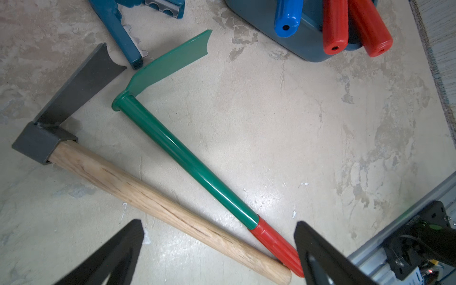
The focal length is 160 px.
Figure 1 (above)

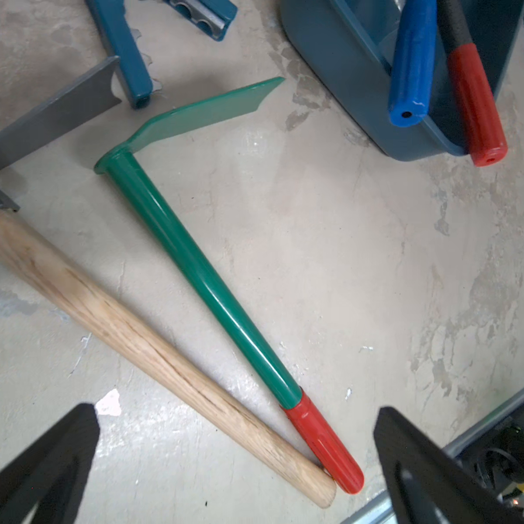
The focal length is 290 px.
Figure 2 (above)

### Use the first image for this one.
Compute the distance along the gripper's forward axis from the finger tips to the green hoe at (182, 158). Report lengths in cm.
10.5 cm

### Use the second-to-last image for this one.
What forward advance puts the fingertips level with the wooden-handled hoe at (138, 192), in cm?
7.2 cm

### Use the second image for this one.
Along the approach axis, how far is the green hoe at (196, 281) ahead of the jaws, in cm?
12.0 cm

